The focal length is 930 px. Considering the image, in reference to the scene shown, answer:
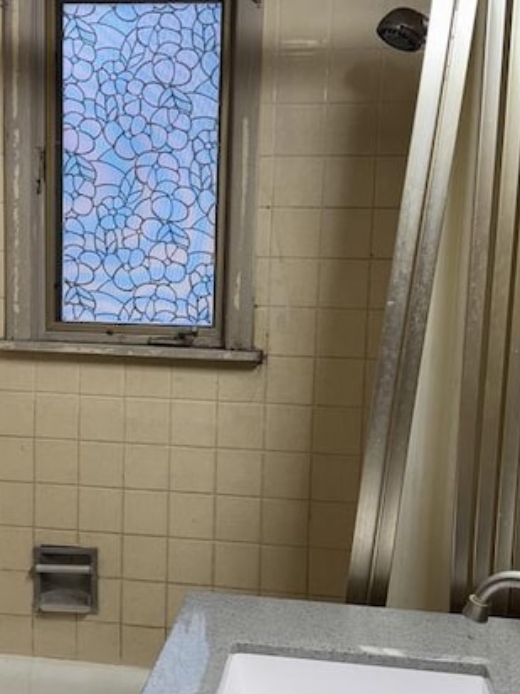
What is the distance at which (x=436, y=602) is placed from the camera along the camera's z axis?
1755mm

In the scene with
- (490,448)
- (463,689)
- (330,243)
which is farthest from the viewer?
(330,243)

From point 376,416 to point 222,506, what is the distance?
0.82 m

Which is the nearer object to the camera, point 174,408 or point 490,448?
point 490,448

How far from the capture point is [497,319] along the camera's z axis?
1669mm

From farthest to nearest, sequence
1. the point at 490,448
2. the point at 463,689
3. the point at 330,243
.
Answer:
the point at 330,243, the point at 490,448, the point at 463,689

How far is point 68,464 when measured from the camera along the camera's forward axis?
2.42 meters

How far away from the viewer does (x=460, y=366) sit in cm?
171

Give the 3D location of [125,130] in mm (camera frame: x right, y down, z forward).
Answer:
(-347, -554, 2392)

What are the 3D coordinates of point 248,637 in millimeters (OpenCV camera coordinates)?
(-18, 438, 1393)

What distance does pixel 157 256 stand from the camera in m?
2.42

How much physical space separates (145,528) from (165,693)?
4.08 ft

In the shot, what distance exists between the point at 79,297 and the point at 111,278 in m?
0.10

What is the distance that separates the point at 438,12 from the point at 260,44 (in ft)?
2.49

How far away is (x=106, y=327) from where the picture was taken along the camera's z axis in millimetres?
2429

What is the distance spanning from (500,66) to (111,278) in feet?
3.80

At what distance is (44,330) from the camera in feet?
7.94

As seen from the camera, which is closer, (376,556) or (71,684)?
(376,556)

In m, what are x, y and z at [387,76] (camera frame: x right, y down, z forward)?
(0.30, -0.65, 2.30)

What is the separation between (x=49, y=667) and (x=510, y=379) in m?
1.47

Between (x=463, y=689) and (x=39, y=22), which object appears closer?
(x=463, y=689)

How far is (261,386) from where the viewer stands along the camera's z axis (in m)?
2.38

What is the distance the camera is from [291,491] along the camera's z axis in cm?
239
